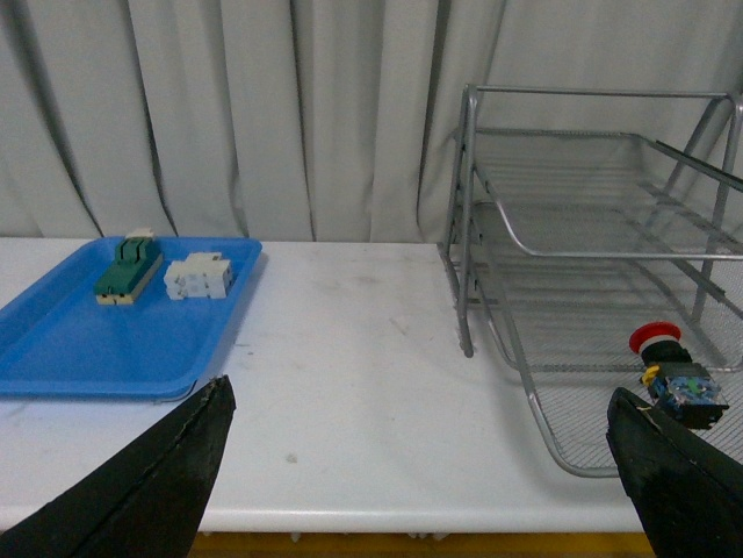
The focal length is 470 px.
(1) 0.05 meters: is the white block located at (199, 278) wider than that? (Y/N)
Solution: Y.
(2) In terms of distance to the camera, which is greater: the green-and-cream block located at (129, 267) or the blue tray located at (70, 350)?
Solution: The green-and-cream block is deeper.
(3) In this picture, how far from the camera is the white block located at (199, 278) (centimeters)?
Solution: I'd say 57.8 centimeters.
